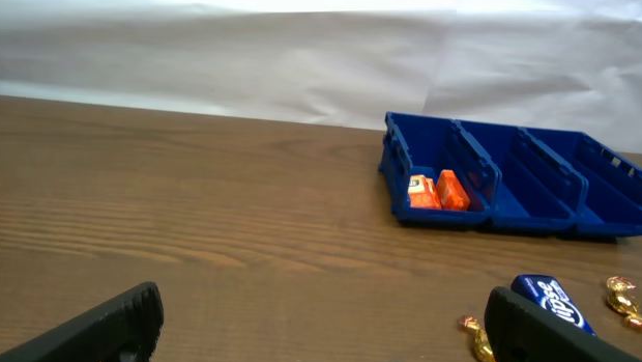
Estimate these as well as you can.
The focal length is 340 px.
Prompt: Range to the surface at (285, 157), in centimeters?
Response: 50.7 centimeters

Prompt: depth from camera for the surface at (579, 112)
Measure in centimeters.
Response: 61.4 centimeters

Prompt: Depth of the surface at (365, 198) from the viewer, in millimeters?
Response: 437 millimeters

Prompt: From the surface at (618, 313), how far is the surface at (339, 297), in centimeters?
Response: 26.8 centimeters

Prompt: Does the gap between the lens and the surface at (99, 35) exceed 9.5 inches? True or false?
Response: true

